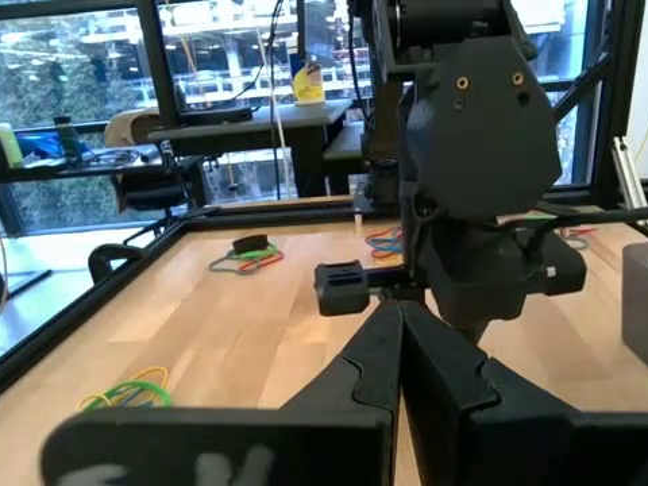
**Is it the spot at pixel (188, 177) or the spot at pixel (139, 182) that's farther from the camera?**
From the camera's viewpoint, the farther of the spot at pixel (188, 177) and the spot at pixel (139, 182) is the spot at pixel (139, 182).

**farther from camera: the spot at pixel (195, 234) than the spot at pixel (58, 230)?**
no

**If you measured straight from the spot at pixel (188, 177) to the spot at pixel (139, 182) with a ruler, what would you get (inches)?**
As the crow flies, the spot at pixel (188, 177) to the spot at pixel (139, 182) is 21.9in.

